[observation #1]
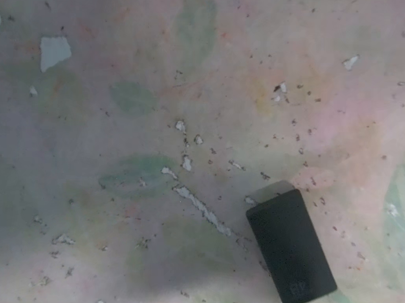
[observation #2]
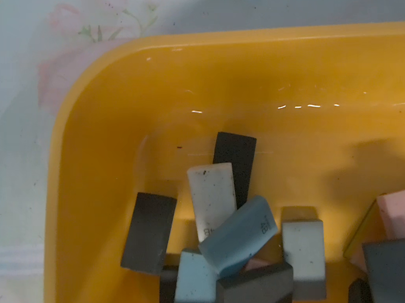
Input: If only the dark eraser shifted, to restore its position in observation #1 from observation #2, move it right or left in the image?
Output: right
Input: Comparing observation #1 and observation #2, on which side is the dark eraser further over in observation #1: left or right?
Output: right
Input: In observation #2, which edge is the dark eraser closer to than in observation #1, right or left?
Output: left
